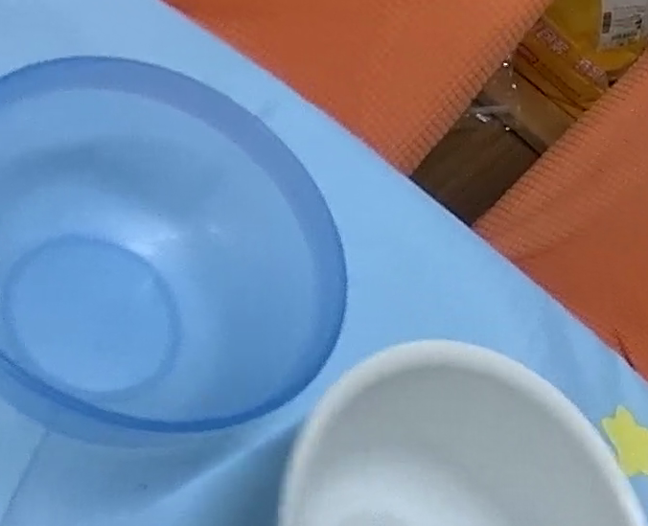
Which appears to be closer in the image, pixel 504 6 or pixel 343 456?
pixel 343 456

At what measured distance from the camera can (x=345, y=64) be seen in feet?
2.167

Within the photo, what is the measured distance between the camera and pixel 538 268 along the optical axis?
0.746 m

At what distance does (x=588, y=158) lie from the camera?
2.241ft

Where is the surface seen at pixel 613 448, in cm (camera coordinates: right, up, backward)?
(12.1, -7.5, -27.3)

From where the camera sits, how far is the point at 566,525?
0.601 feet

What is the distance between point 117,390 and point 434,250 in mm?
144

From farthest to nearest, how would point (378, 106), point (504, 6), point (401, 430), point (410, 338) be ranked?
1. point (378, 106)
2. point (504, 6)
3. point (410, 338)
4. point (401, 430)

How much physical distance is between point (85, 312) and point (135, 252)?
27 mm

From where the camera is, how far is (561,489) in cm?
18.5

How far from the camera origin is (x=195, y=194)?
19.8 centimetres

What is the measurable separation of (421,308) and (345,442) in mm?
93

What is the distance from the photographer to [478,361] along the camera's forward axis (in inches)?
6.92

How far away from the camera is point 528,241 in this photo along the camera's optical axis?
729 millimetres

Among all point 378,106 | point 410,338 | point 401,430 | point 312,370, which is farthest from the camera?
point 378,106

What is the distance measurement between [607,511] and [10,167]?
0.186 metres

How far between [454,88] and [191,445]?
523 millimetres

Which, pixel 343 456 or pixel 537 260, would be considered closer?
pixel 343 456

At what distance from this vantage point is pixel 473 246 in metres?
0.291

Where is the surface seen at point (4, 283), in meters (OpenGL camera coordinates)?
(-0.082, -0.002, -0.172)

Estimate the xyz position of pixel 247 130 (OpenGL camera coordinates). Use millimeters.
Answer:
(-21, 36, -190)

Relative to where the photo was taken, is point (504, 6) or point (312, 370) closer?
point (312, 370)
